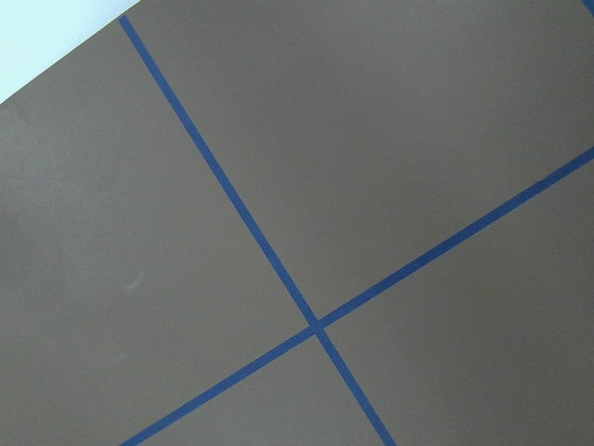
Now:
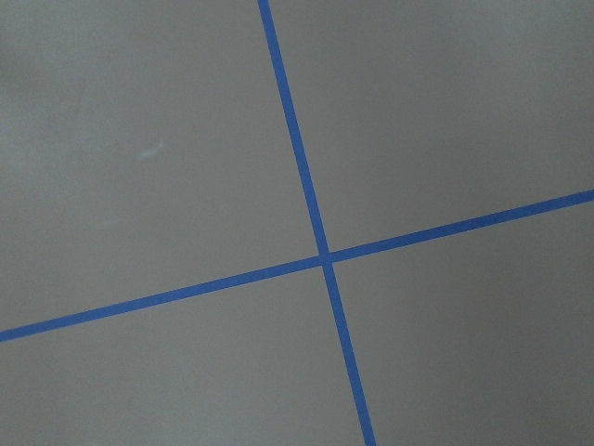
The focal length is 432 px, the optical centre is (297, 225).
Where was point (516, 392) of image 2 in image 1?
[531, 392]
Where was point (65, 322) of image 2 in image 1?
out of view
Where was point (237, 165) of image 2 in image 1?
[211, 270]
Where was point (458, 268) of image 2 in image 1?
[436, 296]
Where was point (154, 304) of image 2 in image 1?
[181, 416]
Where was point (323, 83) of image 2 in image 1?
[261, 173]
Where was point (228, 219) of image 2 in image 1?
[220, 320]
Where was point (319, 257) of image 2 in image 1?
[310, 327]
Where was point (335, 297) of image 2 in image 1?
[337, 358]
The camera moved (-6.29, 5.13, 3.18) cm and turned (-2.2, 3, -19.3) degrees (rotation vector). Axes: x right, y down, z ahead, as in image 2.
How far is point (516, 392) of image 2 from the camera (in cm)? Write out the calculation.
Match in image 1: (531, 392)
Lens distortion: small
Without the rotation = (531, 392) rotated by (2.2, -3, 19.3) degrees = (437, 431)
Parallax in x = 437 - 516 = -79 px
Pixels from centre = 437 - 297 = 140 px
Depth = (focal length * move right - pixels from centre * move ahead) / parallax = (432 * (-6.29) - 140 * 3.18) / (-79) = (-2717.28 - 445.2) / (-79) = -3162.48 / (-79) = 40.0 cm
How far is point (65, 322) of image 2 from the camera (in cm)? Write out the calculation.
Match in image 1: out of view, so can't triangulate
Depth ≈ 42.8 cm
